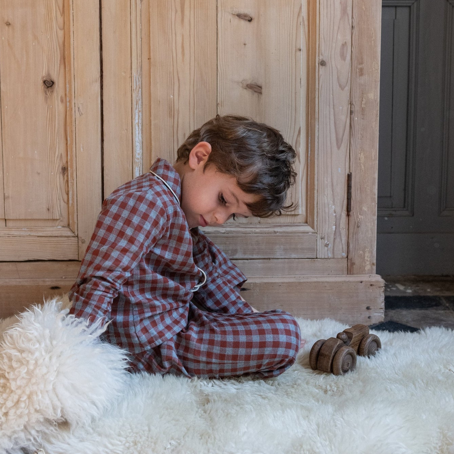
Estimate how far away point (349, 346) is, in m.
1.11
